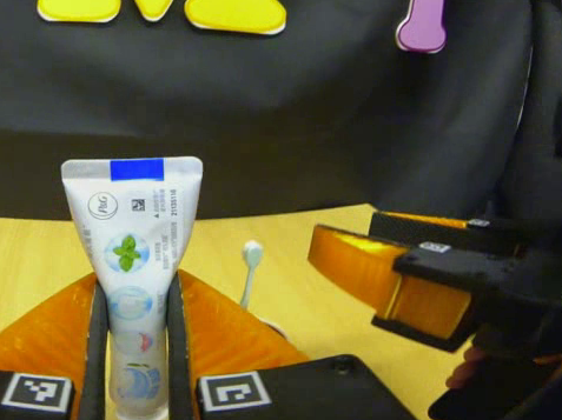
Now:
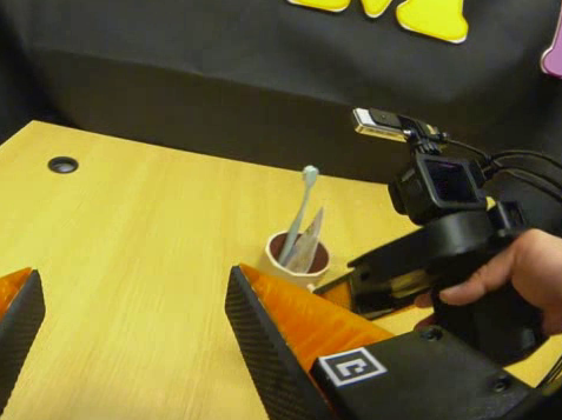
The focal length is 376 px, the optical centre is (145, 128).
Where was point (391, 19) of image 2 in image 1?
[179, 19]
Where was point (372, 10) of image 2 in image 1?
[152, 11]
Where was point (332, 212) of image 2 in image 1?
hidden
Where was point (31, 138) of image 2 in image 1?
out of view
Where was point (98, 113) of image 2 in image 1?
out of view
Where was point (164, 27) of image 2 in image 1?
out of view
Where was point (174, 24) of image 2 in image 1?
out of view
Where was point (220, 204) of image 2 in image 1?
out of view
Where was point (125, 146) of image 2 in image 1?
out of view
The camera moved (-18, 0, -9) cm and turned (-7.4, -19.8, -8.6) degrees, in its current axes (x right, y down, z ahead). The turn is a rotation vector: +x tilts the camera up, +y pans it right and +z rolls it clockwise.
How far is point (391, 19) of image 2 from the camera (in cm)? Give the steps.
Same point in image 1: (179, 19)
Lens distortion: too large to triangulate
Depth: about 51.7 cm
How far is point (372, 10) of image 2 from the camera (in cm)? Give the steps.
Same point in image 1: (152, 11)
Lens distortion: too large to triangulate
Depth: about 51.8 cm
